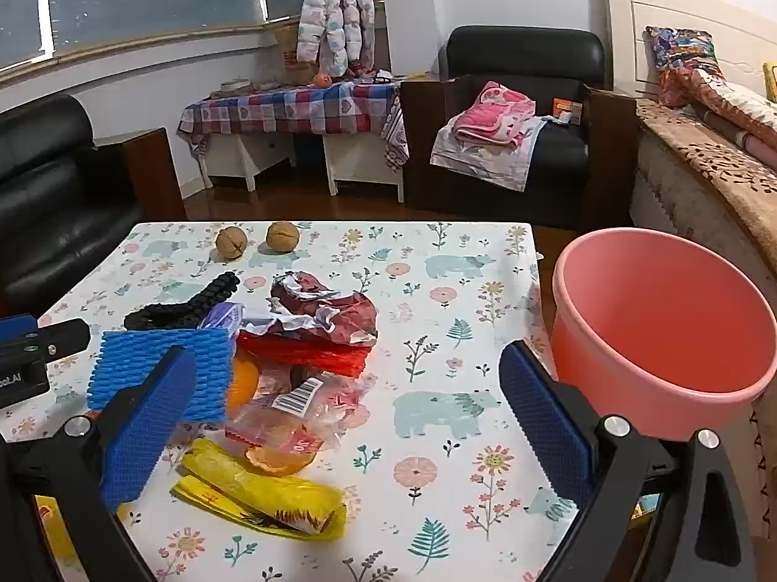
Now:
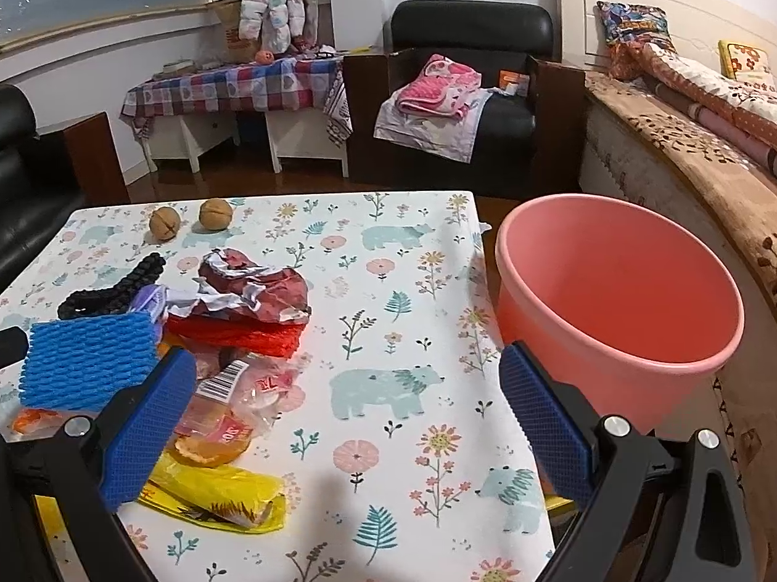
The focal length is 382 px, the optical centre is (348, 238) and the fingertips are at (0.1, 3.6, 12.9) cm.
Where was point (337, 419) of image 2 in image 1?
[398, 437]
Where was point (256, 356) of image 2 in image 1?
[329, 375]
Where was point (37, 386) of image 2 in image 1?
[107, 391]
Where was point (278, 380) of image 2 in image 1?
[346, 398]
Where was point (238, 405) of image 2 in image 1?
[312, 419]
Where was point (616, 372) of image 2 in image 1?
[656, 399]
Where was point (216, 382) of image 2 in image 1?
[292, 398]
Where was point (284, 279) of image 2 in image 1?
[355, 304]
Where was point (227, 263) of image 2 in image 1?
[301, 286]
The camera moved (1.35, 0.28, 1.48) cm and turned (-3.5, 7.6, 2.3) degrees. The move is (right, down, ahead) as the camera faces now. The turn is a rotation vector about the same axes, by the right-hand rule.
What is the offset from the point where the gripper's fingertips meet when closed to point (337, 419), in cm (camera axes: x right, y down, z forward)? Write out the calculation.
Match in image 1: (398, 437)
Lens distortion: too large to triangulate
Estimated depth ≈ 19.8 cm
Right of the camera ≈ -0.6 cm
Down from the camera ≈ 10.2 cm
Offset = (right, down, depth) - fingertips = (-0.6, 10.2, 19.8) - (0.1, 3.6, 12.9) = (-0.7, 6.6, 6.9) cm
Between the fingers? no
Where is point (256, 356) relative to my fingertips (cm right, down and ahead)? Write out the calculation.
Match in image 1: (329, 375)
Lens distortion: too large to triangulate
Estimated depth ≈ 18.8 cm
Right of the camera ≈ -4.8 cm
Down from the camera ≈ 6.1 cm
Offset = (right, down, depth) - fingertips = (-4.8, 6.1, 18.8) - (0.1, 3.6, 12.9) = (-4.9, 2.5, 5.9) cm
Between the fingers? no
